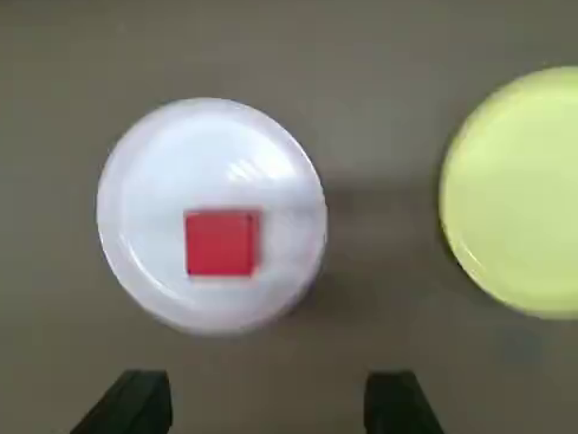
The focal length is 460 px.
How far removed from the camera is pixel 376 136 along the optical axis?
36.2 cm

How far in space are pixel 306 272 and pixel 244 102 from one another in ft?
0.471

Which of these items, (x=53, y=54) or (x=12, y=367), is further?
(x=12, y=367)

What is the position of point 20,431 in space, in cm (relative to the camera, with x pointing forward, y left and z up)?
(41.4, 24.6, -19.7)

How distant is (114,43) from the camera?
0.371 m

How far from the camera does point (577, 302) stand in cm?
34.8

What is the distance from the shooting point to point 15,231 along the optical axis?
393 millimetres

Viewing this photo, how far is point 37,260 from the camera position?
395mm

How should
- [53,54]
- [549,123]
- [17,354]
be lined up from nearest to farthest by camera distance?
[549,123]
[53,54]
[17,354]

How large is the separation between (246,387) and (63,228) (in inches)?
8.14

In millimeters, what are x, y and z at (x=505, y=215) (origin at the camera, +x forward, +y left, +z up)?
(353, -170, 1)

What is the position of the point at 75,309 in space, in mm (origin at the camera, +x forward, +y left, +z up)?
(397, 186, -80)

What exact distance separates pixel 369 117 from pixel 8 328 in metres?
0.360

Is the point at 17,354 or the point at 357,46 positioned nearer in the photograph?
the point at 357,46

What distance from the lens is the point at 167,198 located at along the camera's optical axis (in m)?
0.374

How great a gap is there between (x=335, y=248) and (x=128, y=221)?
0.559ft

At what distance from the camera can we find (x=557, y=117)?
344 mm

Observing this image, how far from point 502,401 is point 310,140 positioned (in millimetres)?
272

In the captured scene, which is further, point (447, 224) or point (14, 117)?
point (14, 117)

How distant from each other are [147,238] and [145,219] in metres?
0.016

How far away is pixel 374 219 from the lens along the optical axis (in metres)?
0.368

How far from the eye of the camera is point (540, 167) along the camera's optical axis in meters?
0.349

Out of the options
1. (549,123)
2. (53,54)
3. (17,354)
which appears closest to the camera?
(549,123)
